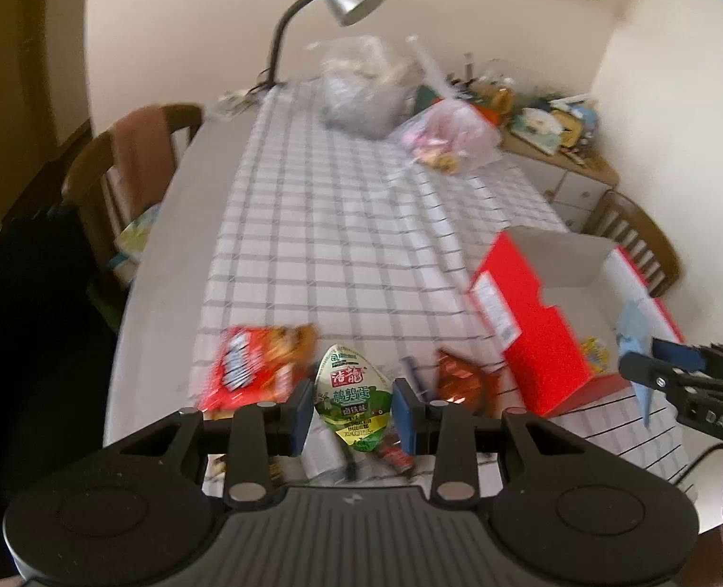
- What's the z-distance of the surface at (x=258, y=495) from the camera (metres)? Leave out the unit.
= 0.057
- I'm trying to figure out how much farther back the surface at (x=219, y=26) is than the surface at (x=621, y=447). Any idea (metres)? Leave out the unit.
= 0.409
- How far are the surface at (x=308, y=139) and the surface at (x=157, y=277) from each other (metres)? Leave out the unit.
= 0.460
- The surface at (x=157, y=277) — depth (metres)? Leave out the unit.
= 0.375
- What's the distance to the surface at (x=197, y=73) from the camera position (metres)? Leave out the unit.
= 0.843
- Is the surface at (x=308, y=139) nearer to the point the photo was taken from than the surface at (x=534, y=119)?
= yep
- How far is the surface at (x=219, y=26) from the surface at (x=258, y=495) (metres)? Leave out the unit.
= 1.139
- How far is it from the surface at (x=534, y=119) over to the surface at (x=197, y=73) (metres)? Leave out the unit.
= 1.068
